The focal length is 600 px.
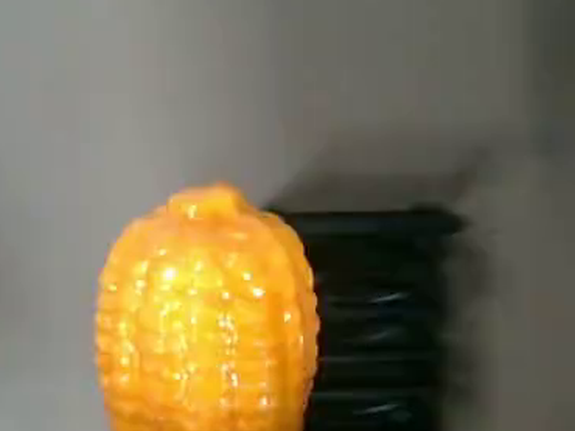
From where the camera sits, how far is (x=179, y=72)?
0.409 m

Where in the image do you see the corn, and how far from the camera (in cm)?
(207, 366), 10.8 cm

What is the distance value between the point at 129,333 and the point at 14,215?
0.346 m

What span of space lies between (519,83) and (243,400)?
0.373 m

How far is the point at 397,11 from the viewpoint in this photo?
41.1 centimetres

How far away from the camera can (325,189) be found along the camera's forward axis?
423 mm

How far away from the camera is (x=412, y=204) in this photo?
0.428 m

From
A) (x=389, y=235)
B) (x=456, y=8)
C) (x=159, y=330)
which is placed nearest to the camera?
(x=159, y=330)

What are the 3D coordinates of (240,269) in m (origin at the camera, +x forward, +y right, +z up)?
(0.111, -0.009, -0.010)

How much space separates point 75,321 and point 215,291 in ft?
1.159

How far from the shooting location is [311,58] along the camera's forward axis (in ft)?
1.353

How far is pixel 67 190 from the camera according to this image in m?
0.415

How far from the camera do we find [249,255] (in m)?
0.113

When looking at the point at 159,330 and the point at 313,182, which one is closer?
the point at 159,330

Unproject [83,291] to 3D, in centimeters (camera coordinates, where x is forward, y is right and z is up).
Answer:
(42.4, -14.8, -5.5)

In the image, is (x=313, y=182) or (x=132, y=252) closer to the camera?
(x=132, y=252)

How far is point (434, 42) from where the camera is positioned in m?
0.415

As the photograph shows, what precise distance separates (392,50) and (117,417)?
1.152ft
